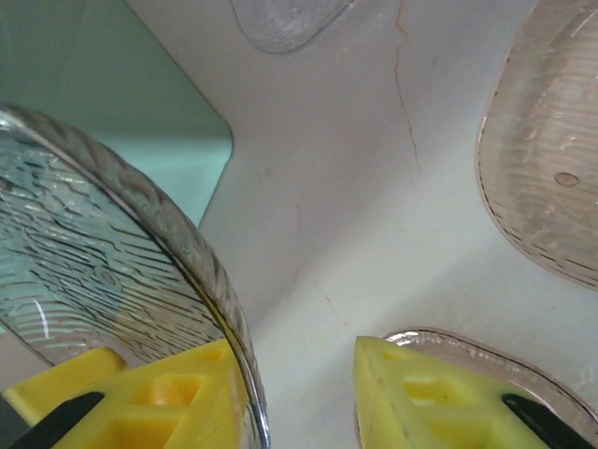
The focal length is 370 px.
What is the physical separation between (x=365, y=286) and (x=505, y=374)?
0.319 feet

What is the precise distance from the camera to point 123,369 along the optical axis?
0.165 meters

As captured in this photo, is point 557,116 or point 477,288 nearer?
point 557,116

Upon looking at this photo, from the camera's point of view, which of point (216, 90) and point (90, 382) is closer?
point (90, 382)

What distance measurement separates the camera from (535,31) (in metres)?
0.167

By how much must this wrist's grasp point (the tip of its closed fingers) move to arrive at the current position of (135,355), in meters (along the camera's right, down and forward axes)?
(-0.071, 0.023, 0.064)

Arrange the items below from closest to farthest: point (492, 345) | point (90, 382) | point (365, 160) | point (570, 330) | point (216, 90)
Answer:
point (90, 382), point (570, 330), point (492, 345), point (365, 160), point (216, 90)

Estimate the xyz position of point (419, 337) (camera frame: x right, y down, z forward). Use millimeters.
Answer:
(76, 71, 229)

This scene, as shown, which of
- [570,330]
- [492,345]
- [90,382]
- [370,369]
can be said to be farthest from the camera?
[492,345]

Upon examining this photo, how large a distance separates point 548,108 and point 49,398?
0.816 ft

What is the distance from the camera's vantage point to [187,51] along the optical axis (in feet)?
1.165

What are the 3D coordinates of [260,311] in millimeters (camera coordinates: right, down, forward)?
(-34, 80, 342)

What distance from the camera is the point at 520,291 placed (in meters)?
0.190

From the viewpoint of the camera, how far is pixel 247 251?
1.120ft

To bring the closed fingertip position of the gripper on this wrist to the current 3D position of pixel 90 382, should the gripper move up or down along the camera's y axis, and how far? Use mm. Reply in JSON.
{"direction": "down", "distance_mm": 34}

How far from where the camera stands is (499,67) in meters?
0.182

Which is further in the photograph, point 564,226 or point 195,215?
point 195,215

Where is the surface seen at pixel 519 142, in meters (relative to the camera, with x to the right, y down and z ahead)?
(0.108, -0.040, 0.178)

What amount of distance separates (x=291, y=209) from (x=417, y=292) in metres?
0.115

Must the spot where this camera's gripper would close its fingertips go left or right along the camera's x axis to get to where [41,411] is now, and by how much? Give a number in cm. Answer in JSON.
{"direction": "left", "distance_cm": 10.2}

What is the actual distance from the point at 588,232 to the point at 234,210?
26.4cm

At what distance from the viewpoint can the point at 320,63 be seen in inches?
9.95

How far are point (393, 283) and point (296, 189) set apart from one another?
0.103 metres

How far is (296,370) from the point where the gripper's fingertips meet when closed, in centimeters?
24.5

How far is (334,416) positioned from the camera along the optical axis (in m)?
0.297

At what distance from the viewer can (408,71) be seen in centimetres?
21.3

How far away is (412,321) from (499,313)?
0.054 metres
